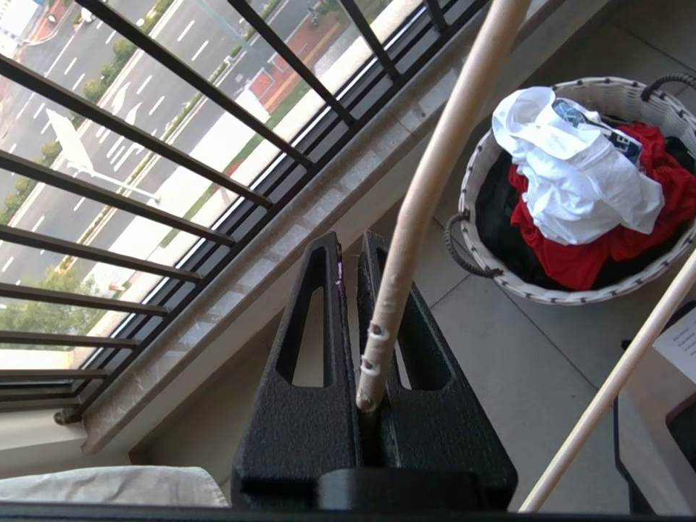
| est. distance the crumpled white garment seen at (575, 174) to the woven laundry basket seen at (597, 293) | 22 centimeters |
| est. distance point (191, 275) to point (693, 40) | 122 centimeters |
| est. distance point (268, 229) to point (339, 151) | 25 centimeters |
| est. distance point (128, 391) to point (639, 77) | 146 centimeters |
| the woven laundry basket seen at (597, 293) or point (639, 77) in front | the woven laundry basket seen at (597, 293) |
